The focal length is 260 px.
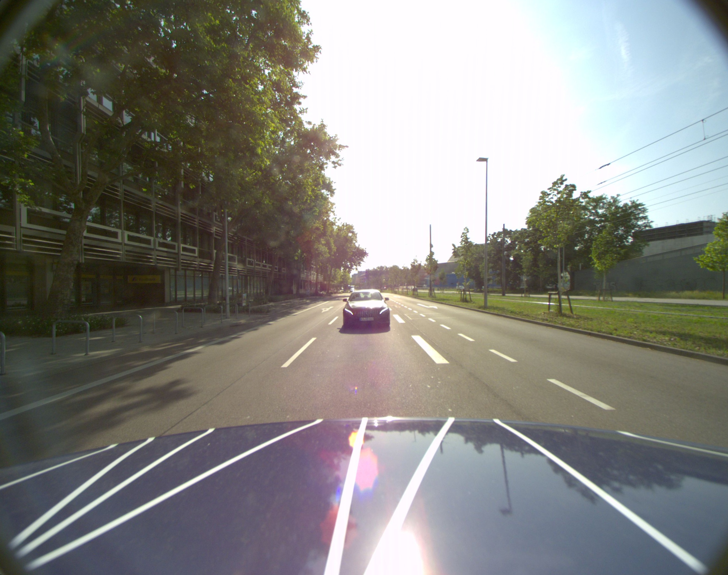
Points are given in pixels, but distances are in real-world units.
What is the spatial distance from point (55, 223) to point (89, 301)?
836 cm

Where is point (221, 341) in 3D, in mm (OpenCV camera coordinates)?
(-4961, 1752, 8792)

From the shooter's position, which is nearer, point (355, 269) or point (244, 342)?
point (244, 342)

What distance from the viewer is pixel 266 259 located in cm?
4396

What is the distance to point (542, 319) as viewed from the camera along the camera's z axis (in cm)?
1018

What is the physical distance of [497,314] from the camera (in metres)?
12.3

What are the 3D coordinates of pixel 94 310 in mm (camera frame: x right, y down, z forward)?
(-18567, 1374, 17535)

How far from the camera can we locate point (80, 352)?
7.27 metres

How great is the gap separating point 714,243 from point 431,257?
84.9ft

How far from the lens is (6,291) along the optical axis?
556 inches

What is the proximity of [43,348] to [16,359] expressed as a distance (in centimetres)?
141

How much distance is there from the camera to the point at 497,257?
62.2 m

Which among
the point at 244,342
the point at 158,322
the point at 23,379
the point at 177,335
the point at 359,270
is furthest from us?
the point at 359,270

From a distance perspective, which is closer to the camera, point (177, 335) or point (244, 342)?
point (244, 342)

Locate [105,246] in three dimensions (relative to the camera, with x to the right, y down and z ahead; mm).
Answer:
(-15786, -2640, 15544)

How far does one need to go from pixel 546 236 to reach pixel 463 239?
8.99 meters

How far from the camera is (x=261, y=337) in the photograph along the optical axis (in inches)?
360

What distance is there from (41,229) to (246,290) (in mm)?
24007

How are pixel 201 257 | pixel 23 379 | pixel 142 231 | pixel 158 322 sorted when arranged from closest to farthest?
pixel 23 379 < pixel 158 322 < pixel 142 231 < pixel 201 257

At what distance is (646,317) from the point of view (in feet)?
32.8

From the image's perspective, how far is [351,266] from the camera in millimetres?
59071

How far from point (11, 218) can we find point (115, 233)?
4102mm

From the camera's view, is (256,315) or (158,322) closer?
(158,322)
